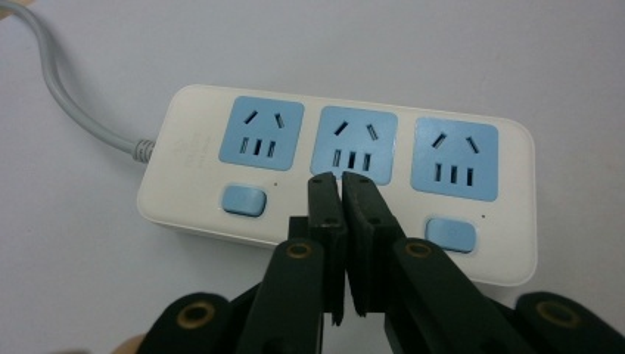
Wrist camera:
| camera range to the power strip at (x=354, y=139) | 14 centimeters |
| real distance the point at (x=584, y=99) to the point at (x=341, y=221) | 17 centimeters |
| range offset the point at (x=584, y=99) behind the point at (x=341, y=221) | 9 centimeters |
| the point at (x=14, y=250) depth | 17 centimeters |
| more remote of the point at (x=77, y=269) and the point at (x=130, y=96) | the point at (x=130, y=96) |
